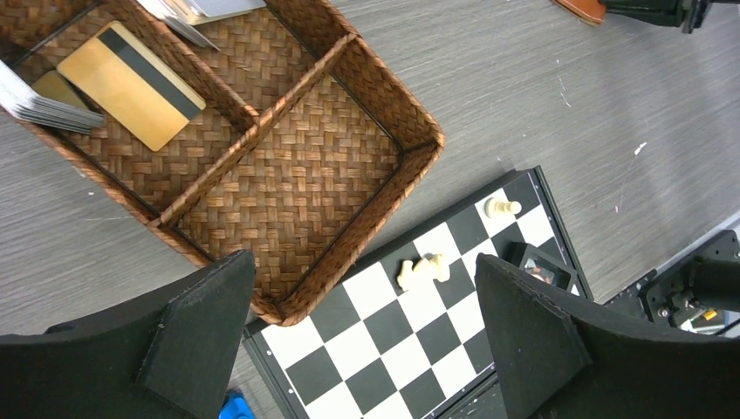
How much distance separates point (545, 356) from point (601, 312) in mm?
17

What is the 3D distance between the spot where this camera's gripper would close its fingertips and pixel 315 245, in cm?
19.1

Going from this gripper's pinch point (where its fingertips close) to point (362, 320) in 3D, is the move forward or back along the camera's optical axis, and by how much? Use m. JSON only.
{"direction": "forward", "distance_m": 0.161}

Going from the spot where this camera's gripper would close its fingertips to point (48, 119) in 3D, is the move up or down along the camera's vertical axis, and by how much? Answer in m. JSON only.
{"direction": "up", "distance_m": 0.071}

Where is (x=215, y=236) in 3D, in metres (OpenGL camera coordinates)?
(-0.126, -0.021, -0.307)

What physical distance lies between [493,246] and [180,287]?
30.5 centimetres

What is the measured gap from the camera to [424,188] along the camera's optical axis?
0.374m

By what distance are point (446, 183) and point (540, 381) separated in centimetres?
30.0

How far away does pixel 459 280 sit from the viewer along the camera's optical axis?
342 mm

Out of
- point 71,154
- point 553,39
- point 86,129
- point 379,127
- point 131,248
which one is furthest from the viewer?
point 553,39

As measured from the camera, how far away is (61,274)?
27.1cm

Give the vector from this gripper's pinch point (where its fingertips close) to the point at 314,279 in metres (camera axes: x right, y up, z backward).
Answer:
(-0.041, -0.036, -0.149)

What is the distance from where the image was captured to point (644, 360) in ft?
0.188

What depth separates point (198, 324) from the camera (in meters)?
0.100

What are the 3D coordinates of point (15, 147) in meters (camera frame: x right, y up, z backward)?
(-0.250, 0.044, -0.263)

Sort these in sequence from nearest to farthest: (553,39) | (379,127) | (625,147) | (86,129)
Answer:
(86,129) → (379,127) → (553,39) → (625,147)

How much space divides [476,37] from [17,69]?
0.393 meters

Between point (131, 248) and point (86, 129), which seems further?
point (131, 248)

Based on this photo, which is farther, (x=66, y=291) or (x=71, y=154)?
(x=66, y=291)

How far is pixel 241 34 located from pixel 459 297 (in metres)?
0.296

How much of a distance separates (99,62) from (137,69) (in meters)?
0.025

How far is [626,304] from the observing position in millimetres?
467

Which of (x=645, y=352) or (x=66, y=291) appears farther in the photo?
(x=66, y=291)

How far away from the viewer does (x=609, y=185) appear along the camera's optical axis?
46.1 cm

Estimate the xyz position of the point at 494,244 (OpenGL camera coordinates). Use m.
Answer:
(0.117, -0.032, -0.356)

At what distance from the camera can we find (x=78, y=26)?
275 millimetres

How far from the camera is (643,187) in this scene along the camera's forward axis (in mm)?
483
